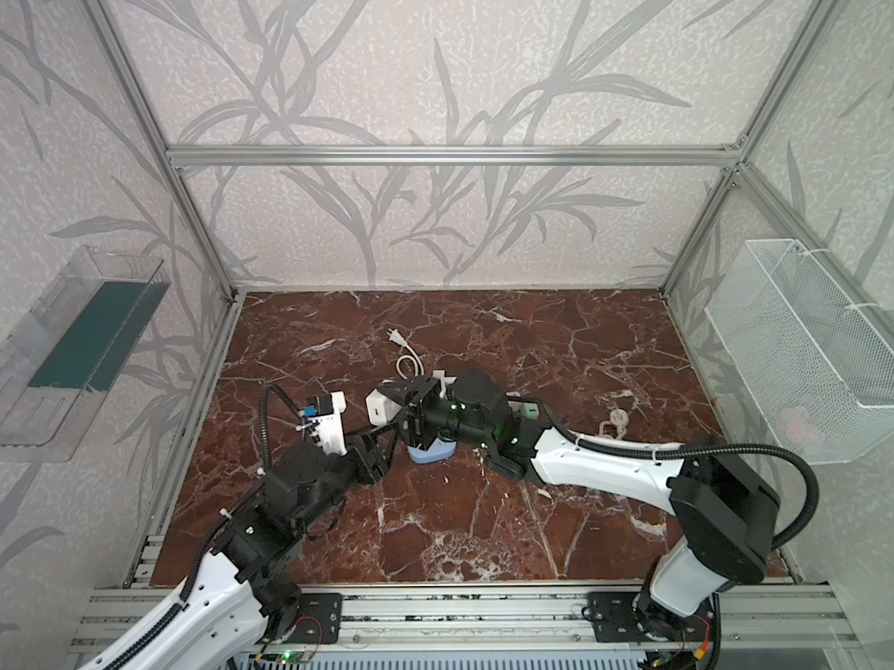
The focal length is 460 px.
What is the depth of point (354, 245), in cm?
117.6
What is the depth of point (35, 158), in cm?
67.2
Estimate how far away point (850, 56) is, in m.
0.75
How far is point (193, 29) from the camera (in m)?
0.80
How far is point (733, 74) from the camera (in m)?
0.87
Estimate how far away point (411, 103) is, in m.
0.91
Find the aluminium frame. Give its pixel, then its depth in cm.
(548, 618), 76.8 cm
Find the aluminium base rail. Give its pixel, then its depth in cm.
(384, 618), 76.7 cm
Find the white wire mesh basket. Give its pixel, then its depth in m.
(842, 401), 0.615 m
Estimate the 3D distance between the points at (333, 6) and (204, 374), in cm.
83.5
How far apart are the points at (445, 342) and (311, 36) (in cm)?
68.3
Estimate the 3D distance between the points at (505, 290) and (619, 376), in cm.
36.7
